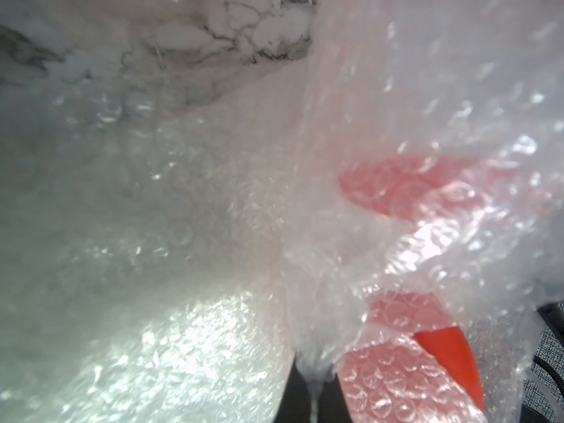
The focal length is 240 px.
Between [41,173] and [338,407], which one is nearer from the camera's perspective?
[338,407]

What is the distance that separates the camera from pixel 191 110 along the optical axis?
0.10 metres

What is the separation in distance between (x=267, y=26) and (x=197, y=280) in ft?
0.38

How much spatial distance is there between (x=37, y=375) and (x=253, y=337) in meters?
0.09

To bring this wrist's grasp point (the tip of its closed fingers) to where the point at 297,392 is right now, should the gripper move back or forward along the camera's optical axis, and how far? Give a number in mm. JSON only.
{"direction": "back", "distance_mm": 29}

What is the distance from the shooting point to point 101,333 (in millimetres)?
107

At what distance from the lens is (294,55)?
11.7cm

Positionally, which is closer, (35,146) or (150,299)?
(35,146)

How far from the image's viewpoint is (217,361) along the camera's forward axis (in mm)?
137

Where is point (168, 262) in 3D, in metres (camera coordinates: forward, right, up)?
(0.112, -0.050, -0.022)

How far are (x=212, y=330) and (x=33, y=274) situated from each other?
2.93 inches

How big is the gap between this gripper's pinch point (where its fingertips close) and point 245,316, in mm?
55

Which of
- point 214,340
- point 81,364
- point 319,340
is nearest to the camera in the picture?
point 319,340

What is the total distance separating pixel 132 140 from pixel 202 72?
37 millimetres

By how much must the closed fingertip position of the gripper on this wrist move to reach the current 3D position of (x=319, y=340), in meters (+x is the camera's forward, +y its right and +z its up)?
(-0.009, 0.003, 0.008)

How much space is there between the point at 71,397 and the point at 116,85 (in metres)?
0.12

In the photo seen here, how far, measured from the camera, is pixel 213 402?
0.14 metres

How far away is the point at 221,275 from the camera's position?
4.97 inches

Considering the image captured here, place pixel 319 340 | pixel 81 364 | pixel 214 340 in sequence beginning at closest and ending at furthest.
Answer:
1. pixel 319 340
2. pixel 81 364
3. pixel 214 340

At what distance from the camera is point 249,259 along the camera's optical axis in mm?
131

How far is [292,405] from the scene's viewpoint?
0.06 meters

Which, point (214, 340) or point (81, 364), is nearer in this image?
point (81, 364)

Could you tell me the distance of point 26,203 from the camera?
8.8 cm

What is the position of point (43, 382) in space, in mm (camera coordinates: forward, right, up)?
(102, -93, -63)

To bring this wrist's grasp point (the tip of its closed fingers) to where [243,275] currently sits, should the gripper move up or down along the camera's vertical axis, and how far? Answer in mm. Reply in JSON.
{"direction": "up", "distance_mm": 19}

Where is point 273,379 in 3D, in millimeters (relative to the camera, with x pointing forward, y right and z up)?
(72, -2, -48)
